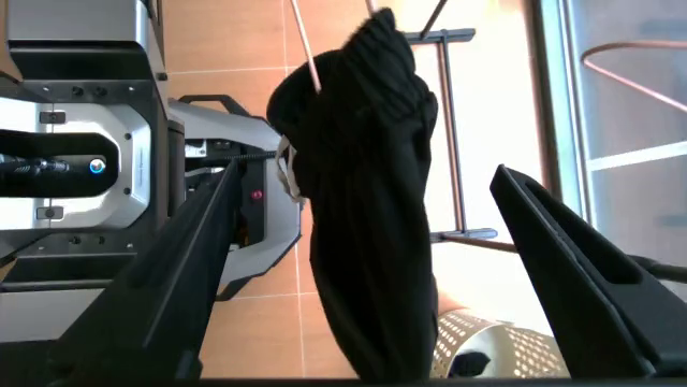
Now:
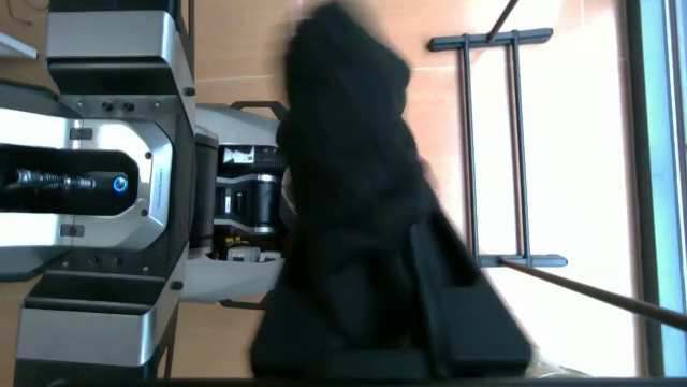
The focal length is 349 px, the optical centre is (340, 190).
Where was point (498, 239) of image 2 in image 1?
[440, 219]
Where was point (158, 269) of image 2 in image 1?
[143, 245]
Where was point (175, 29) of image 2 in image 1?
[147, 15]
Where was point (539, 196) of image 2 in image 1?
[472, 177]
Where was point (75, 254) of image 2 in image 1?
[52, 237]
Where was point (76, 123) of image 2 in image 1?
[46, 107]
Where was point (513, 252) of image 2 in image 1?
[453, 228]
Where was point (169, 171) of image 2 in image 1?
[148, 152]
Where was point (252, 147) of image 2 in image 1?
[204, 141]
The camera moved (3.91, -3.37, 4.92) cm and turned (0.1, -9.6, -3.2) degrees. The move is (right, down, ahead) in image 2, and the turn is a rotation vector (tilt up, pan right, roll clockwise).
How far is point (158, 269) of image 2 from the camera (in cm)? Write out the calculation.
Match in image 1: (143, 245)
Lens distortion: small
Without the rotation = (143, 245) rotated by (-0.1, 9.6, 3.2) degrees = (212, 233)
Parallax in x = 212 − 158 = 54 px
Pixels from centre = 212 − 340 = -128 px
Depth = (focal length × move right − pixels from centre × move ahead) / parallax = (349 × 3.91 − (-128) × 4.92) / 54 = (1364.59 − (-629.76)) / 54 = 1994.35 / 54 = 36.9 cm
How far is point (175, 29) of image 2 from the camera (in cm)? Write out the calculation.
Match in image 1: (147, 15)
Lens distortion: small
Without the rotation = (147, 15) rotated by (-0.1, 9.6, 3.2) degrees = (227, 20)
Parallax in x = 227 − 175 = 52 px
Pixels from centre = 227 − 340 = -113 px
Depth = (focal length × move right − pixels from centre × move ahead) / parallax = (349 × 3.91 − (-113) × 4.92) / 52 = (1364.59 − (-555.96)) / 52 = 1920.55 / 52 = 36.9 cm
